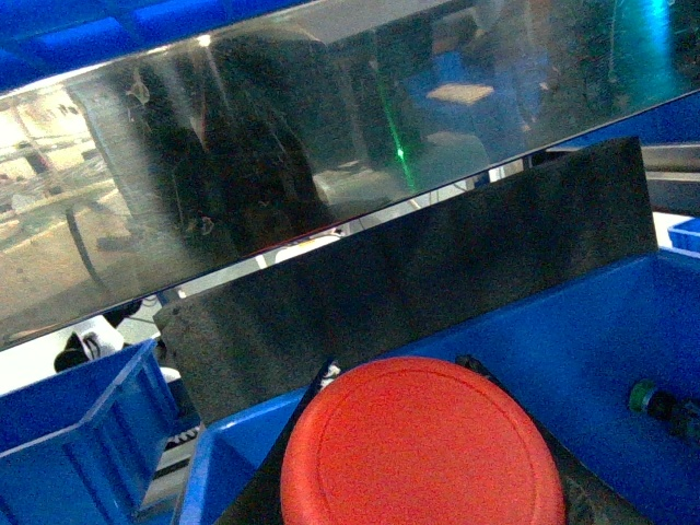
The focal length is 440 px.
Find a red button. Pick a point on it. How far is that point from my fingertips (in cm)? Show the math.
Where the fingertips would meet: at (398, 370), depth: about 10.0 cm
Red button: at (421, 448), depth: about 6.5 cm
Ahead = object depth - fingertip depth = 6.5 - 10.0 = -3.5 cm
Right of the fingertips: about 0.0 cm
Down from the fingertips: about 0.4 cm
Total distance = sqrt(ahead^2 + right^2 + down^2) = sqrt((-3.5)^2 + 0.0^2 + 0.4^2) = 3.5 cm
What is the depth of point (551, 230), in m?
0.42
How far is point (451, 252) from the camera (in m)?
0.41
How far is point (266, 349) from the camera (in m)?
0.39
